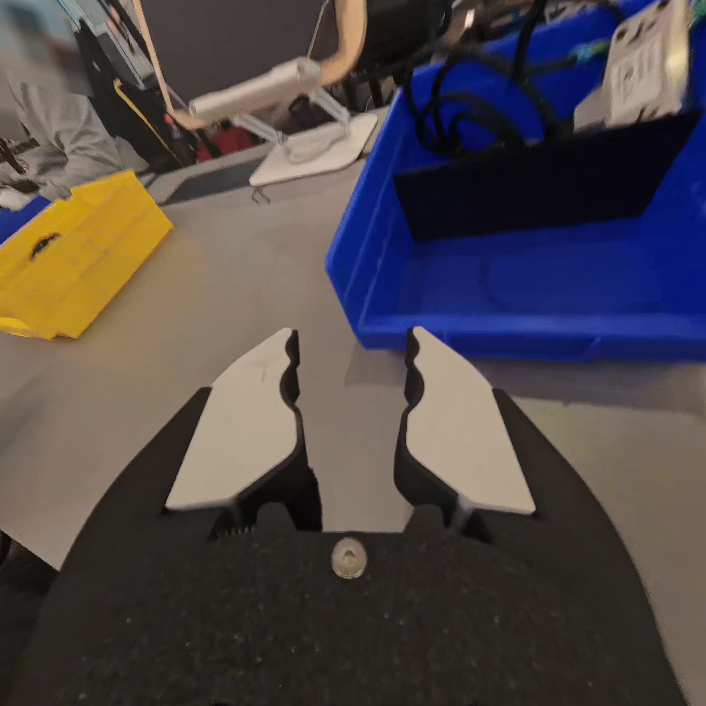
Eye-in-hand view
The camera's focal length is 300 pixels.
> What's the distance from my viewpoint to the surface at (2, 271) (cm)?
roughly 50.5 cm
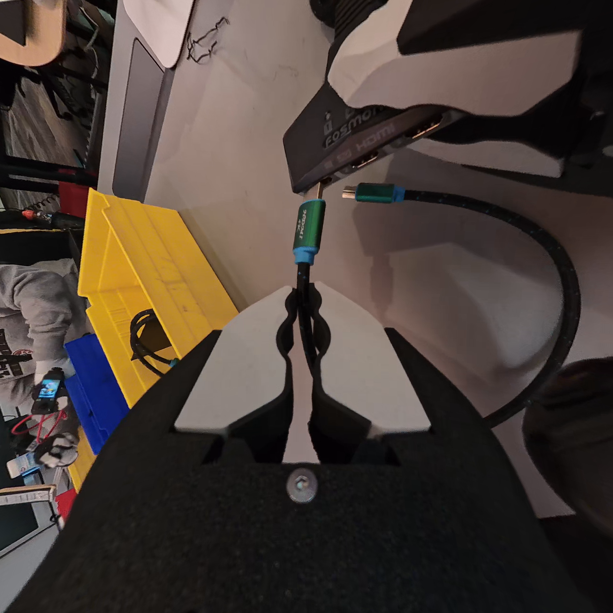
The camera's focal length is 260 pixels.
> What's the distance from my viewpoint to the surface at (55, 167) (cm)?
roughly 209.9 cm
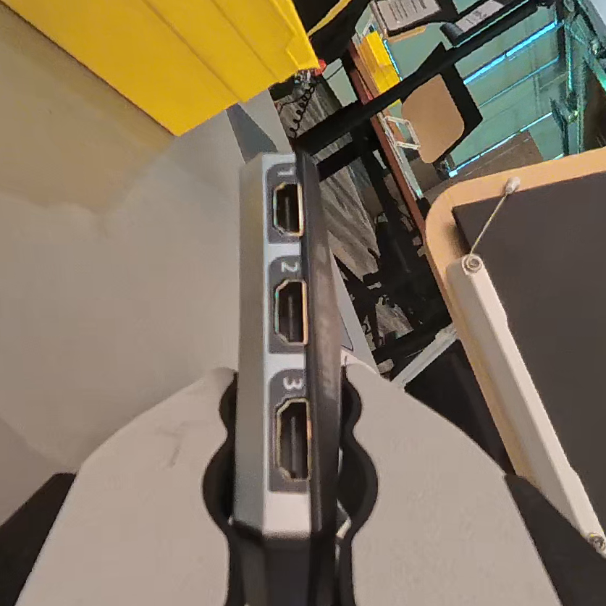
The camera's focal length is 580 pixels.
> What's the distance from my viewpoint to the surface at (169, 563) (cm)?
roughly 7.2 cm
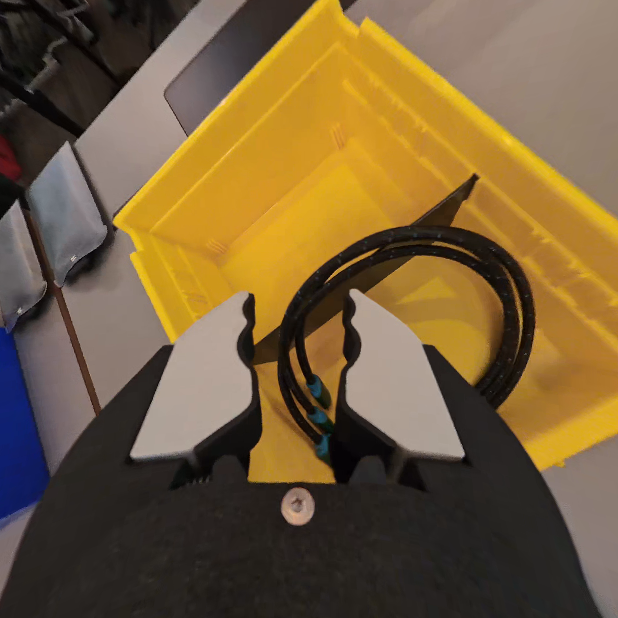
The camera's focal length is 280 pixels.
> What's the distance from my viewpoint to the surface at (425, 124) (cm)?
roughly 17.0 cm
